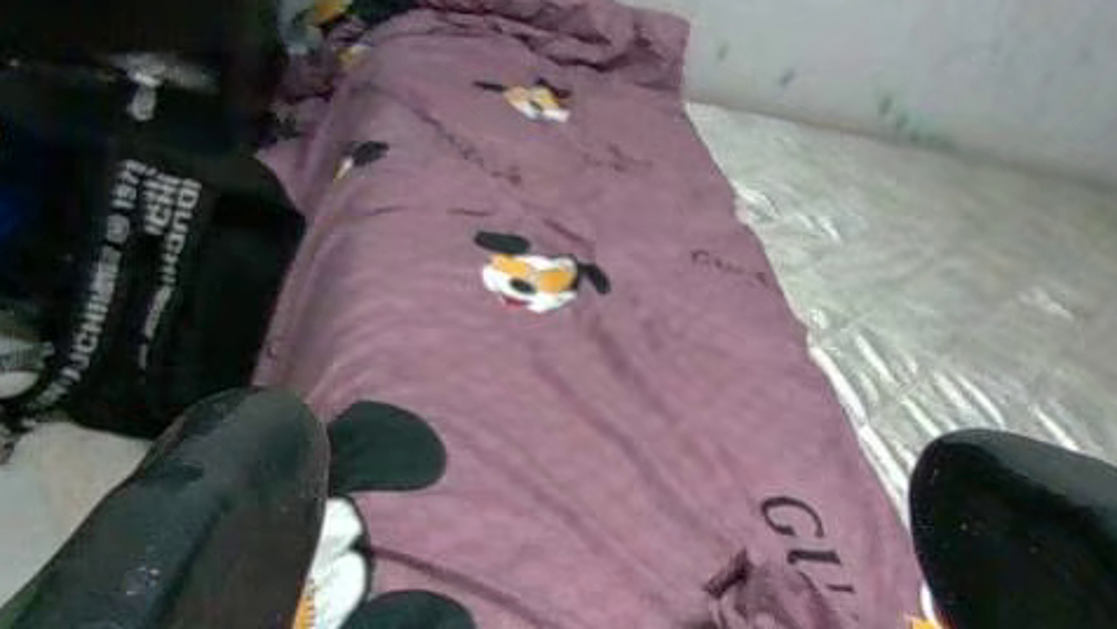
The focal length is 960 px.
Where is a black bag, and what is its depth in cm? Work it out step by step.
Location: (191, 238)
Edge pixels: (108, 428), (204, 155)
Apparent size = √((204 - 108)² + (428 - 155)²) = 289 px
Real size ≈ 33.3 cm
Depth = focal length · real size / apparent size = 960 · 33.3 / 289 = 110.6 cm
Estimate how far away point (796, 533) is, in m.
0.610
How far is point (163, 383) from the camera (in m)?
1.084
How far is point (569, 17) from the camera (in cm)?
130.2
